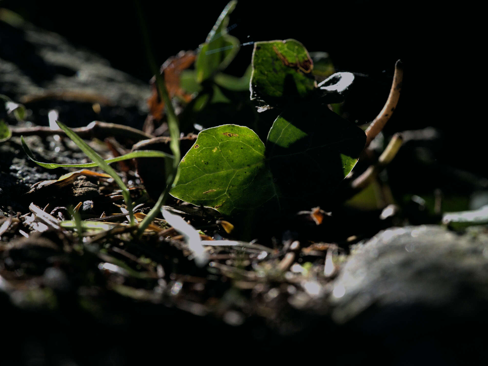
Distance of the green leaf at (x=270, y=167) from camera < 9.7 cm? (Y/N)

N

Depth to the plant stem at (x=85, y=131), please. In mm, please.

Depth: 152 mm.

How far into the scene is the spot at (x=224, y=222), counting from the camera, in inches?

Estimated at 4.8 in.

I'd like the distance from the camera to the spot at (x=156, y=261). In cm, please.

10.0 cm, roughly.

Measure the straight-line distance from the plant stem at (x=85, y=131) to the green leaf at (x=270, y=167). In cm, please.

approx 6.8 cm

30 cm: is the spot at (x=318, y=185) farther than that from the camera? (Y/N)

N

